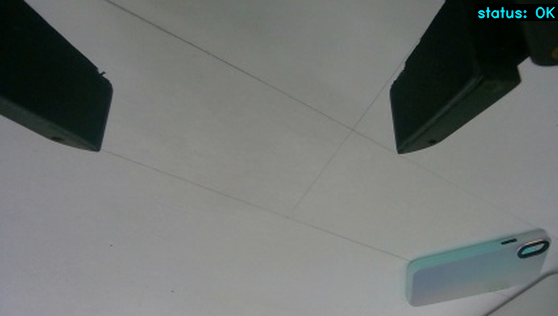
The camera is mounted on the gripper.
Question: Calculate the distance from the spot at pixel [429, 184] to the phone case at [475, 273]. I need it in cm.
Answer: I'd say 14.3 cm.

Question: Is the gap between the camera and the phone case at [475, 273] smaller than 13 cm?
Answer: no

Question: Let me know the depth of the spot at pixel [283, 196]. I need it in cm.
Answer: Depth: 23.1 cm.

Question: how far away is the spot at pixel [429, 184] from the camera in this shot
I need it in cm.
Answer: It's 24.2 cm away.

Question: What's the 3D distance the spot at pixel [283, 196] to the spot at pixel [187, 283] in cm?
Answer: Approximately 13.3 cm.

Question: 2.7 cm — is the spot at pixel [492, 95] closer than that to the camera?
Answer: no

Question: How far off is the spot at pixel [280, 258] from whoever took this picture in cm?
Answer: It's roughly 26.9 cm from the lens.

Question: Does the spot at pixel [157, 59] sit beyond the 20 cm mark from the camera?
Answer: no

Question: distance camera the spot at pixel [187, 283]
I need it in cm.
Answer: Approximately 27.1 cm.

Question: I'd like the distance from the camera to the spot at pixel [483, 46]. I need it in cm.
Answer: Roughly 5.7 cm.

